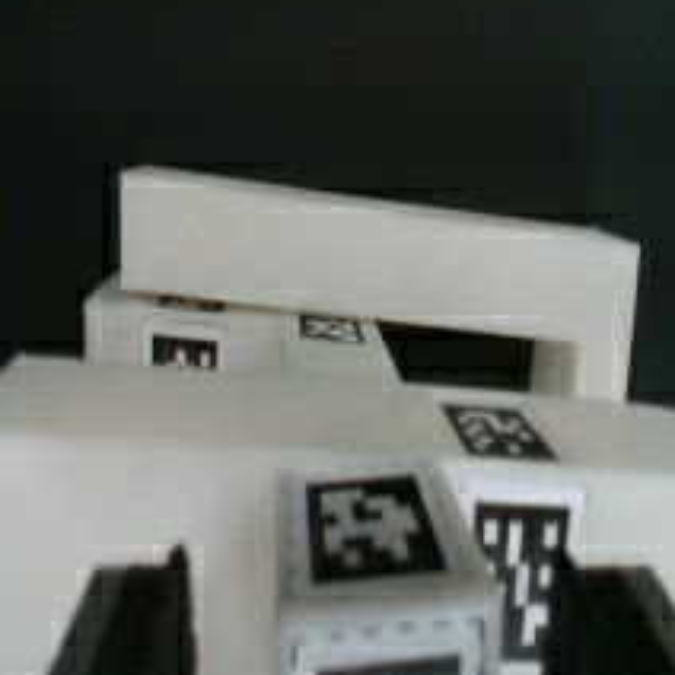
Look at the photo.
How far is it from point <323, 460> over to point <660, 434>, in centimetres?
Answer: around 8.1 cm
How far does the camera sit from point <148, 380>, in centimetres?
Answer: around 10.9 cm
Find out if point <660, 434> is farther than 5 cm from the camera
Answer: yes
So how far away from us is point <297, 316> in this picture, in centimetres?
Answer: around 16.2 cm
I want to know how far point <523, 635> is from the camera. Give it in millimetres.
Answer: around 104 mm
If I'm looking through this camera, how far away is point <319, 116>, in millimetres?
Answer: around 184 mm
